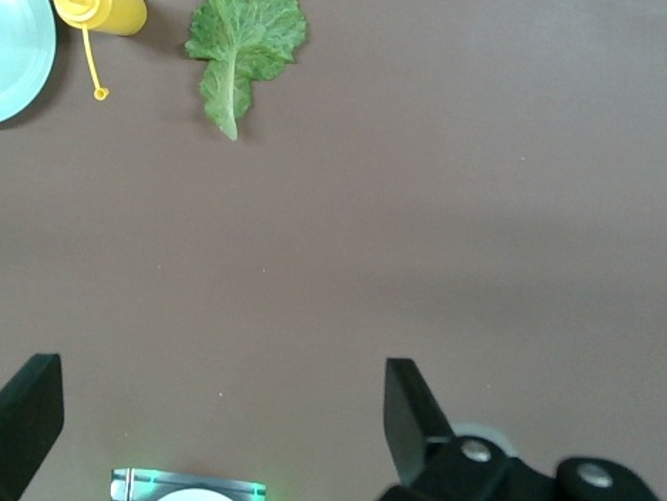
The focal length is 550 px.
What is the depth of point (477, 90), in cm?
59.5
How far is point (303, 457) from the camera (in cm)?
69.3
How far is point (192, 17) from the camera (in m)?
0.582
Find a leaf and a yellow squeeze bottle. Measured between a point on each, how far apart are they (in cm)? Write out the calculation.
Leaf: at (251, 24), depth ≈ 56.6 cm
Yellow squeeze bottle: at (93, 3), depth ≈ 43.6 cm
Gap across the image ≈ 12.3 cm
Depth gap = 56.6 − 43.6 = 13.0 cm
Total distance = √(gap across the image² + depth gap²) = √(12.3² + 13.0²) = 17.9 cm
